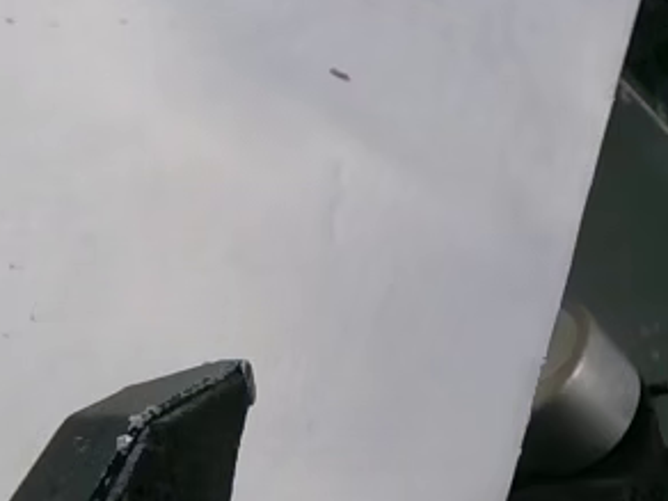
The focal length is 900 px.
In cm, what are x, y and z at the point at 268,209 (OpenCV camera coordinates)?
(-1.2, -0.8, 17.7)

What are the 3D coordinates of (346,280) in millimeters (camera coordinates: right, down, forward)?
(3, 6, 178)

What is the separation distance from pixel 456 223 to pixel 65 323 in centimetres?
8.9

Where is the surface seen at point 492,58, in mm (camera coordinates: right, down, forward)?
(42, -50, 236)

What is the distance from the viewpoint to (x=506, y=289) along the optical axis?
0.649 ft

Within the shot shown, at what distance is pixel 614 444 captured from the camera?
0.39m

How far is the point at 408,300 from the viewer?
184 millimetres

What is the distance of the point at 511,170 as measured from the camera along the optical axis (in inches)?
8.58

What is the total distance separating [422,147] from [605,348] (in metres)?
0.24

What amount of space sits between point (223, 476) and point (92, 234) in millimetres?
71

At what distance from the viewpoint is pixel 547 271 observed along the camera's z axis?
0.21m

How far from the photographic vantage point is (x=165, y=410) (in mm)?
81

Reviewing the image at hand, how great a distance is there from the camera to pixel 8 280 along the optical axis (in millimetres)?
143

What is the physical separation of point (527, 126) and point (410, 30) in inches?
1.50

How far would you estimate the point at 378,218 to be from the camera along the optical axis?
0.625 ft

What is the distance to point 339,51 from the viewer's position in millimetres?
206
